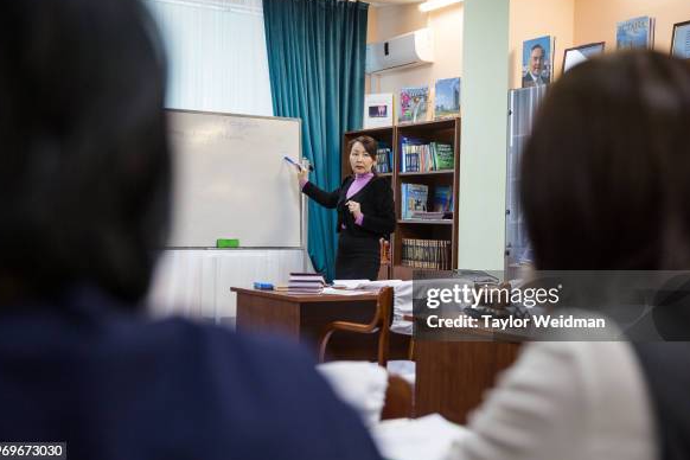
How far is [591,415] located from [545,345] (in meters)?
0.07

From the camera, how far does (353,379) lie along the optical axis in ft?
3.47

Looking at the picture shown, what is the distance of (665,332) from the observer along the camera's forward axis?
887mm

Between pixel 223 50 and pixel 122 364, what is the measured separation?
7.08 m

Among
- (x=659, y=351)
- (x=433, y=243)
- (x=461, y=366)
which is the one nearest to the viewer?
(x=659, y=351)

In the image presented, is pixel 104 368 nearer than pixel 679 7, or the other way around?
pixel 104 368

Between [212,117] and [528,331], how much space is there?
161 inches

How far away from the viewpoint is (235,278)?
21.9 feet

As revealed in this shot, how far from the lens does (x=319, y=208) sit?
7757mm

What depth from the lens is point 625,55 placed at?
0.87 metres

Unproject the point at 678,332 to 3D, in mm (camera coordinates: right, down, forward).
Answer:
(363, 111, 882)

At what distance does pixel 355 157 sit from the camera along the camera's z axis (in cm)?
565

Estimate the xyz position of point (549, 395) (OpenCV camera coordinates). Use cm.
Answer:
(19, 15, 74)

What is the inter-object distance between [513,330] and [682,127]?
2.12 meters

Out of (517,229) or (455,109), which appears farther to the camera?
(455,109)

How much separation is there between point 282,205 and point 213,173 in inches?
23.8

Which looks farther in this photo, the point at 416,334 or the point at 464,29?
the point at 464,29

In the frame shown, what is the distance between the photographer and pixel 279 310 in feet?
15.4

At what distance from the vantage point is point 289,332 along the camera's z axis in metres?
4.61

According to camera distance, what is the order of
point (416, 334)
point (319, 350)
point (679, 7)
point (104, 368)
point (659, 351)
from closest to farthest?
point (104, 368)
point (659, 351)
point (416, 334)
point (319, 350)
point (679, 7)

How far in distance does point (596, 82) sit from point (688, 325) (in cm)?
29

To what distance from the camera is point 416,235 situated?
24.3 ft

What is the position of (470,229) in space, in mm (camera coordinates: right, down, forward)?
(953, -5, 6189)
